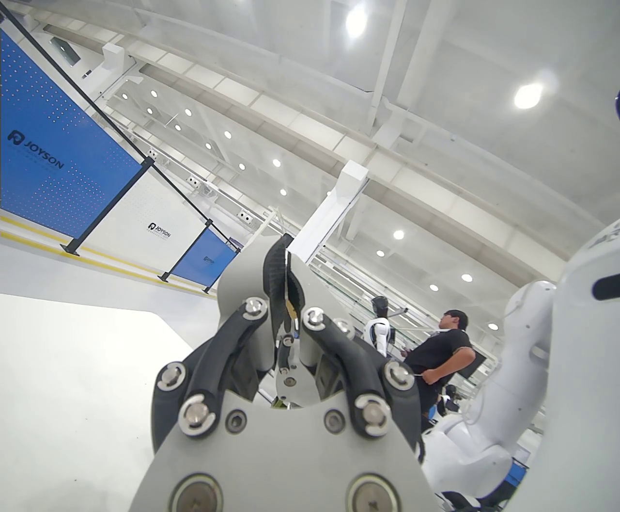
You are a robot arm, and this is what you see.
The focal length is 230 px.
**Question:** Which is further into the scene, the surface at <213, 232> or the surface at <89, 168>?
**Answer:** the surface at <213, 232>

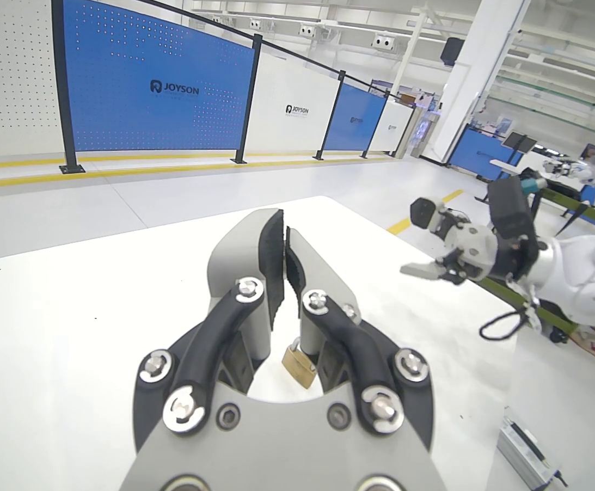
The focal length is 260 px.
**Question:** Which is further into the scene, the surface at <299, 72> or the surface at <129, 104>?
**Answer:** the surface at <299, 72>

